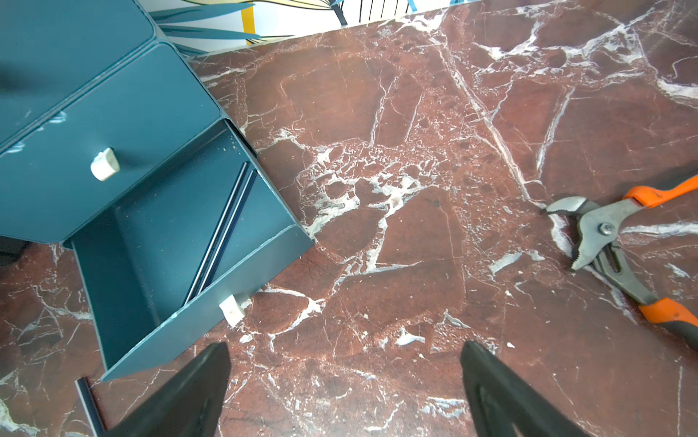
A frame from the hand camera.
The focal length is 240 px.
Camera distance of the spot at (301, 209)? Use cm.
28.2
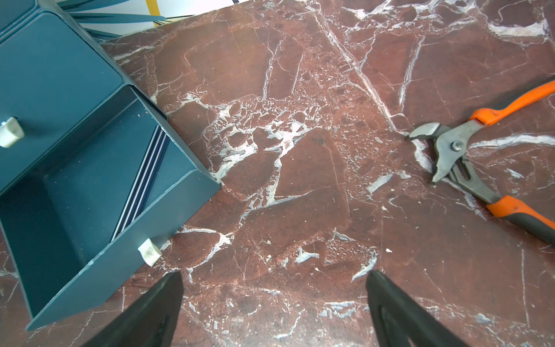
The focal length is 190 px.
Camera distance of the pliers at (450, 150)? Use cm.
20.9
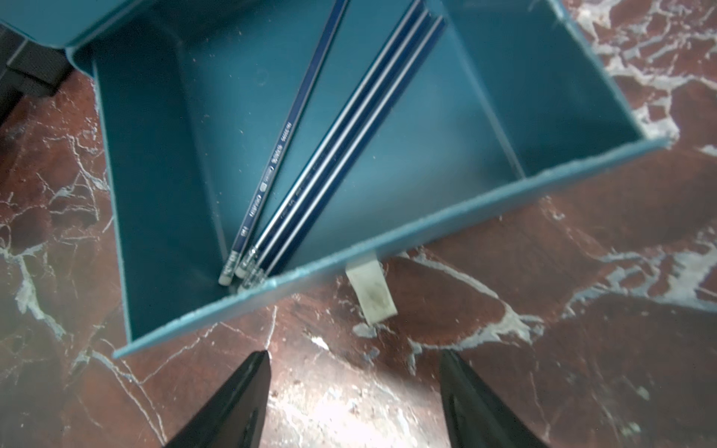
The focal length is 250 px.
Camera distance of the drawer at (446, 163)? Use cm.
13.8
